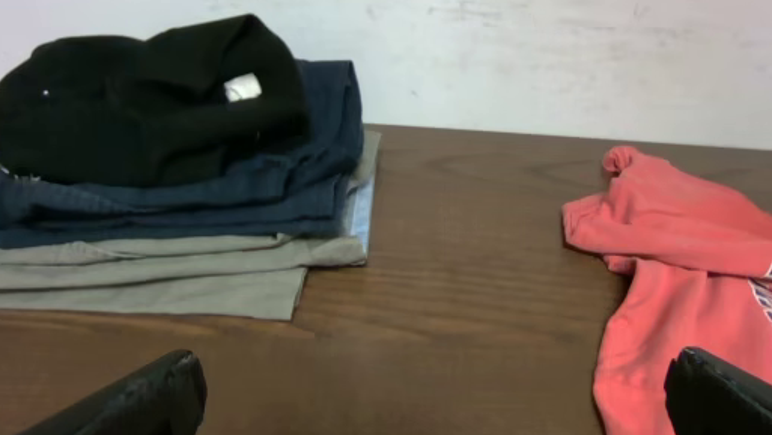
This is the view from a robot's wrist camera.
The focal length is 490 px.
If the white tag at pixel <243, 89> were shoved to the left across the picture, would it head toward the middle or the edge?
(A) the edge
(B) the middle
Answer: (A) the edge
If the robot kept only the left half of the image, would the white tag at pixel <243, 89> still be visible?
(A) no
(B) yes
Answer: (B) yes
